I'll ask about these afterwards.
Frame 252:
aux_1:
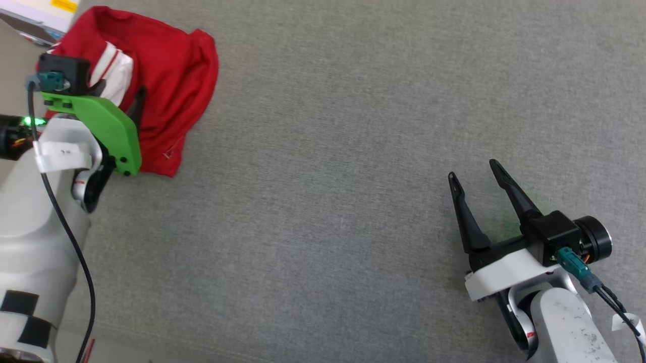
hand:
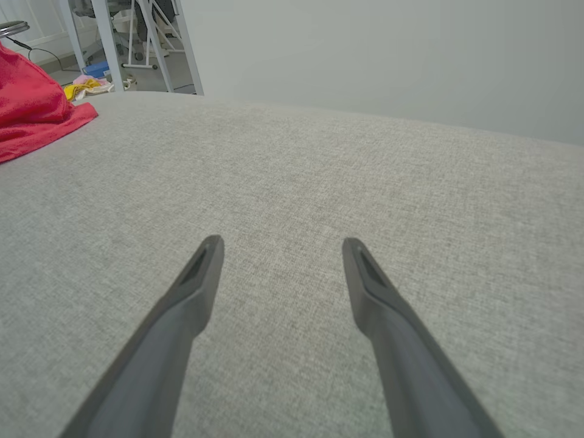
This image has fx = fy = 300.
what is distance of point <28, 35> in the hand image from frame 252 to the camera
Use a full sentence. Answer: Along the camera's viewing axis, point <28, 35> in the hand image from frame 252 is 222.5 cm out.
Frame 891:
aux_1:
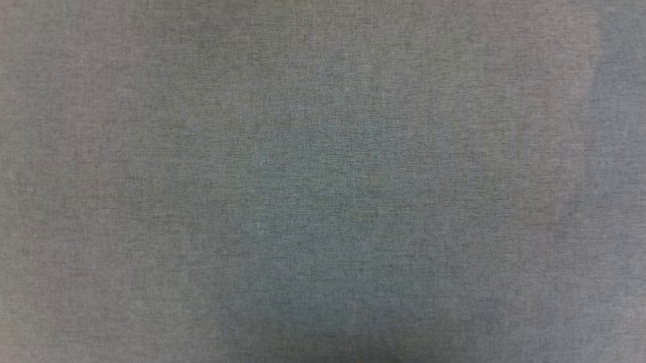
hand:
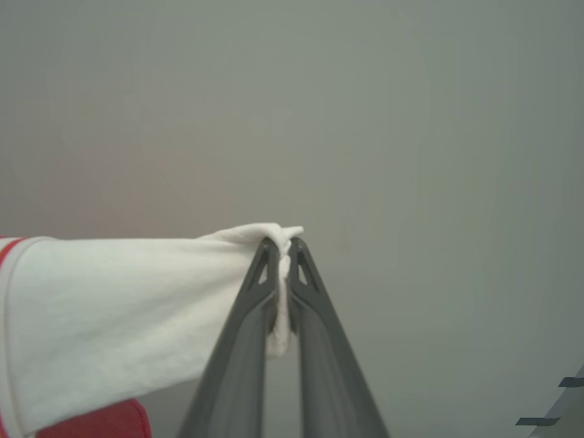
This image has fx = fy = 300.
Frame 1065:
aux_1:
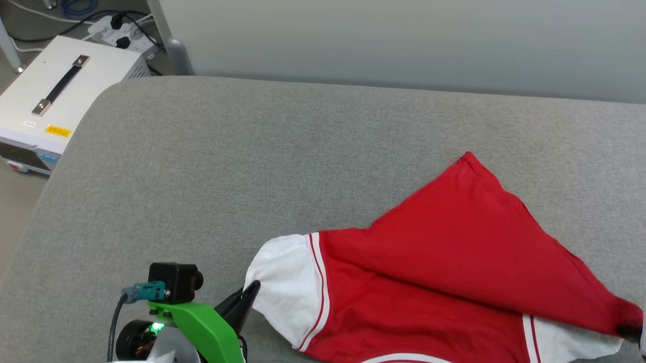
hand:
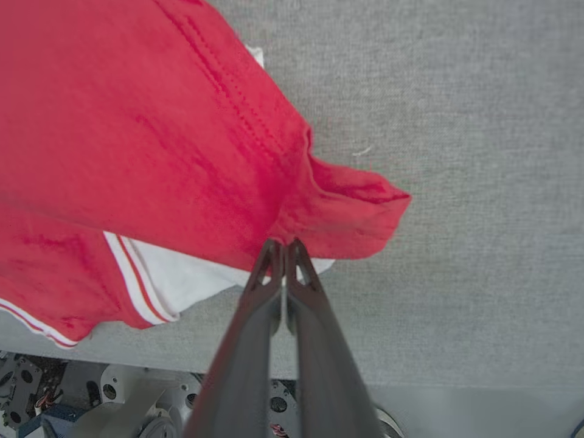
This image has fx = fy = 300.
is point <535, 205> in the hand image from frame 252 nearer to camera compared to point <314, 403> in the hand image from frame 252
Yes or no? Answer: no
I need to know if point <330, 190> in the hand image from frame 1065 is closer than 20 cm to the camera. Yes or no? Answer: yes
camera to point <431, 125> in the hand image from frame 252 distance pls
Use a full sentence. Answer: From where the picture was taken, point <431, 125> in the hand image from frame 252 is about 26.4 cm away.
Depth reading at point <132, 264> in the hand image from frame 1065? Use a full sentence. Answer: Point <132, 264> in the hand image from frame 1065 appears at a camera distance of 15.0 cm.
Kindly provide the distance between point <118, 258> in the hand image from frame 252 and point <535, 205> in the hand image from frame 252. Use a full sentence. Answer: A string stretched from point <118, 258> in the hand image from frame 252 to point <535, 205> in the hand image from frame 252 would measure 22.7 cm.
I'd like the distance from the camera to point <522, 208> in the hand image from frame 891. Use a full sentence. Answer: Relative to the camera, point <522, 208> in the hand image from frame 891 sits at a depth of 31.4 cm.
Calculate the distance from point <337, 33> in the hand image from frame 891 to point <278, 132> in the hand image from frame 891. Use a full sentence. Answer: The distance from point <337, 33> in the hand image from frame 891 to point <278, 132> in the hand image from frame 891 is 9.3 cm.
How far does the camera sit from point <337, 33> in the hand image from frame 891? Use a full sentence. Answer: In camera coordinates, point <337, 33> in the hand image from frame 891 has a depth of 24.4 cm.
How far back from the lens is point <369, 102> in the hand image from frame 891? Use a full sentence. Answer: Along the camera's viewing axis, point <369, 102> in the hand image from frame 891 is 26.7 cm out.
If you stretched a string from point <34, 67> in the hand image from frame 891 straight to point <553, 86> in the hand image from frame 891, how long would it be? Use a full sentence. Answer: The straight-line distance between point <34, 67> in the hand image from frame 891 and point <553, 86> in the hand image from frame 891 is 45.9 cm.
